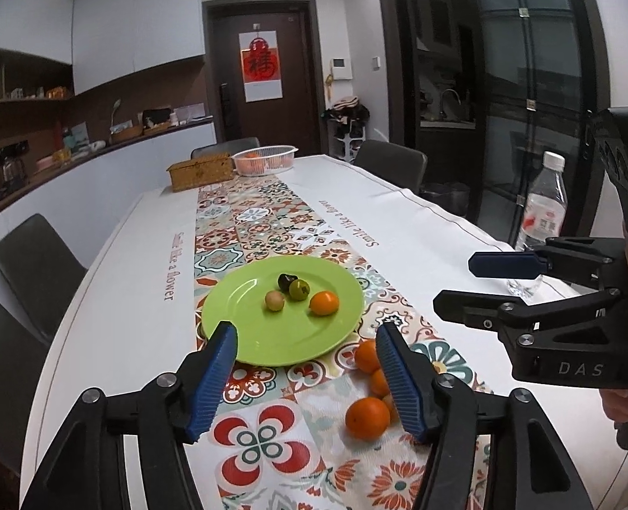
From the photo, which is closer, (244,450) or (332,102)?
(244,450)

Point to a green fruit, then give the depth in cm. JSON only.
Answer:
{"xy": [299, 289], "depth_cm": 37.7}

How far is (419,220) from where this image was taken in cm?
60.0

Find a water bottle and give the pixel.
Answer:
(540,215)

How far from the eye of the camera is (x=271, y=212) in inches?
27.16

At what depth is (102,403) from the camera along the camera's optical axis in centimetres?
5.6

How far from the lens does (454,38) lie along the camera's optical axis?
1865 mm

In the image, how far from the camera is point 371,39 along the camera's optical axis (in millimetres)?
1664

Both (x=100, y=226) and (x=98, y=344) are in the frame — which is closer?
(x=98, y=344)

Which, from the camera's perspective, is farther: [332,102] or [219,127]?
[332,102]

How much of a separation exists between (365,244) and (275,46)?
2.355 m

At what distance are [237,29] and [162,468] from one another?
2.701m

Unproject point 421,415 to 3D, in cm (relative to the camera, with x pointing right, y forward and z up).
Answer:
(3.1, 6.6, -4.6)

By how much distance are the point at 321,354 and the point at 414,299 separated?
169 mm

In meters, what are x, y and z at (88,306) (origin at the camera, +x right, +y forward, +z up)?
(-0.436, 0.400, -0.099)

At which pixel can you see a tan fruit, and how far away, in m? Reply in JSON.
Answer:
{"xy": [275, 300], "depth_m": 0.366}

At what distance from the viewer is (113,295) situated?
0.428 m

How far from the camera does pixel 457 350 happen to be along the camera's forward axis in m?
0.291

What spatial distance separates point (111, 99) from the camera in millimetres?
1479

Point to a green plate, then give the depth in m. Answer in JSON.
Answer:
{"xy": [260, 337], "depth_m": 0.331}

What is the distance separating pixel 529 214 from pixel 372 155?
2.390ft
